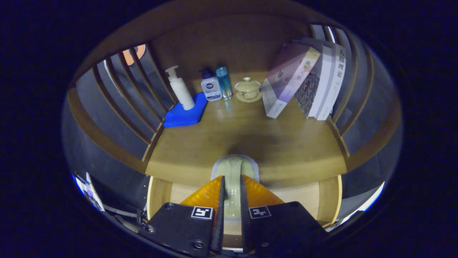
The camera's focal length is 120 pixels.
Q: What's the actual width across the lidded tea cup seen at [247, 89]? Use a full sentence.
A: The lidded tea cup seen at [247, 89] has a width of 7.1 cm.
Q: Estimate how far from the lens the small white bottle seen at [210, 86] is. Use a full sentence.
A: The range from the camera to the small white bottle seen at [210, 86] is 33.5 cm.
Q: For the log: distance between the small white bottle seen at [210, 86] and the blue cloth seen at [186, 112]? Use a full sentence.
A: The distance from the small white bottle seen at [210, 86] to the blue cloth seen at [186, 112] is 12.4 cm.
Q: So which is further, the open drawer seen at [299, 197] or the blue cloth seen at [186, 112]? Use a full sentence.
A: Of the open drawer seen at [299, 197] and the blue cloth seen at [186, 112], the one farther from the camera is the blue cloth.
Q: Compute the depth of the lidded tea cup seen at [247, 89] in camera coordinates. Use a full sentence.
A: The distance from the camera to the lidded tea cup seen at [247, 89] comes out to 30.3 cm.
